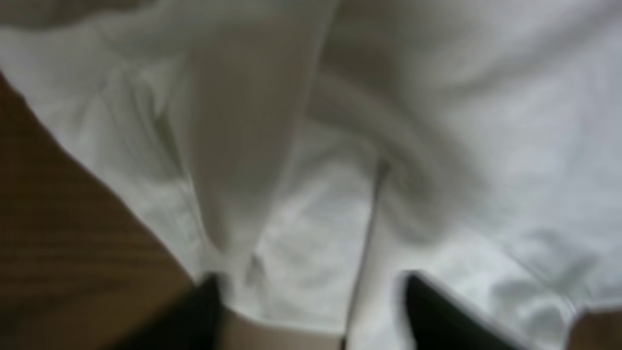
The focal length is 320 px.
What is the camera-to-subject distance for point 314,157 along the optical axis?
0.117 m

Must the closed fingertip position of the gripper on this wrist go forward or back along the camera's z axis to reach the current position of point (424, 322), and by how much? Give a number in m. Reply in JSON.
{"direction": "back", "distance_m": 0.019}

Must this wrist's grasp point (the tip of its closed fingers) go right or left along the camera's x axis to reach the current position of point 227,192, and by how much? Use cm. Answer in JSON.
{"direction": "left", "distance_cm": 3.2}

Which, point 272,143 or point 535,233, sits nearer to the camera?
point 272,143

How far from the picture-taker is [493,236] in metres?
0.136

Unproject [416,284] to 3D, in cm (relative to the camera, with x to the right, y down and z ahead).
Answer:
(2.8, 2.9, 8.5)

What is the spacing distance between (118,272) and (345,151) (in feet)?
0.362

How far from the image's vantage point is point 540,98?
118 mm

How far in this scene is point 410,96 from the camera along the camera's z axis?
0.367 ft

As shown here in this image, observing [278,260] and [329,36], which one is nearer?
[329,36]

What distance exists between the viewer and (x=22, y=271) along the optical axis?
0.134m

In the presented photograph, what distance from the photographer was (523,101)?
0.386 feet

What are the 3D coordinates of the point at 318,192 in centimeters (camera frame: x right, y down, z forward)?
(0.2, 0.6, 12.2)

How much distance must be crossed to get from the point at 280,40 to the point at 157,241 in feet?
0.305

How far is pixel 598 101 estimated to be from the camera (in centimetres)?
11.8

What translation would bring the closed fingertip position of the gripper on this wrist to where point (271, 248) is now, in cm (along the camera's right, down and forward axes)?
(-1.6, -0.4, 3.5)

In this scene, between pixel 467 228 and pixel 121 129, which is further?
pixel 467 228

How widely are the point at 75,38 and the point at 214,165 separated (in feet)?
0.206

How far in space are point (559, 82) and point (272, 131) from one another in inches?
4.24

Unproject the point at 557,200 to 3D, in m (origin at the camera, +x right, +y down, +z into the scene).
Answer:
(0.103, 0.011, 0.131)

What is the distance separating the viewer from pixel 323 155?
0.383ft

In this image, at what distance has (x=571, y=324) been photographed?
152 millimetres

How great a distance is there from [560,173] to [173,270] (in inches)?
6.56

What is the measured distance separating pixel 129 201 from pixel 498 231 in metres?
0.152

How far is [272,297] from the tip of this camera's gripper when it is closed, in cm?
5.0
